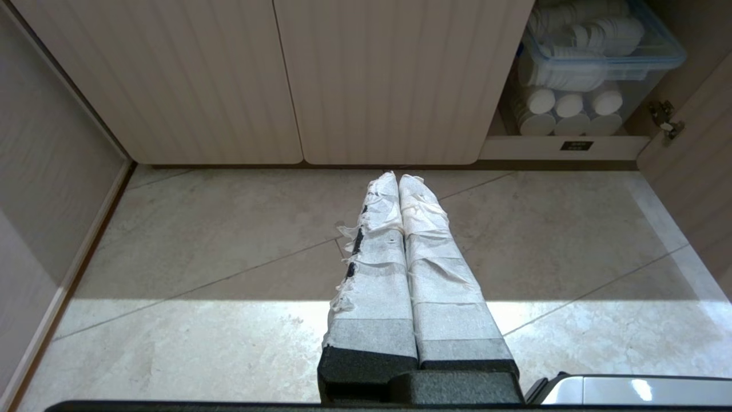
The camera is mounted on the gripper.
Operator: How much distance lies between point 392,143 and point 342,66, point to point, in millimeters?
Robot: They're about 236 mm apart.
Operator: What depth does the camera see point 713,145 at, in millimeters?
Robot: 731 mm, roughly.
Operator: Depth reading at point 569,296, in millimeters?
Robot: Maybe 789 mm.
Operator: How far is point 230,108 located from point 337,79, in millimeters?
Robot: 243 mm or so.
